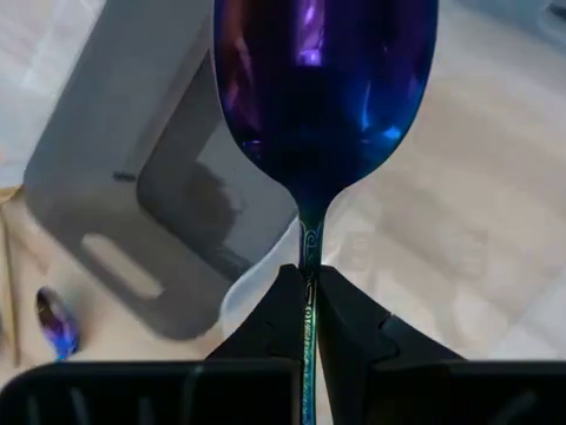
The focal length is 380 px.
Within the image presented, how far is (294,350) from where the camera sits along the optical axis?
6.2cm

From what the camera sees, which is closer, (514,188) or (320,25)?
(320,25)

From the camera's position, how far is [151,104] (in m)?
0.256

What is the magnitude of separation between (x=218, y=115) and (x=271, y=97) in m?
0.187

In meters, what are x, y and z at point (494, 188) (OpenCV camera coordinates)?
(0.117, -0.013, 0.213)

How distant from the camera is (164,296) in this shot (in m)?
0.209

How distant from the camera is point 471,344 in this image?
217mm

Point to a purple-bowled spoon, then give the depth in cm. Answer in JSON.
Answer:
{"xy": [318, 108], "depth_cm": 8.5}

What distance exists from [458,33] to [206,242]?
20.1 cm

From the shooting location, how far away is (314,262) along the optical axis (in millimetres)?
102

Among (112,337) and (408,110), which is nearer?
(408,110)

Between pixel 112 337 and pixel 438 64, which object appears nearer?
pixel 438 64

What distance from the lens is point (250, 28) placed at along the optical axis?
0.267 feet

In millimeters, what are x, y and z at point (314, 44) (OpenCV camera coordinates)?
(6, -35, 80)

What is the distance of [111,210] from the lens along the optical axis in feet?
0.839

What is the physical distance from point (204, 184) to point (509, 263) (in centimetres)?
19.4

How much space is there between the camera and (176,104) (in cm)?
27.0

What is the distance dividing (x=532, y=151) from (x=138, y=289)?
0.735 feet
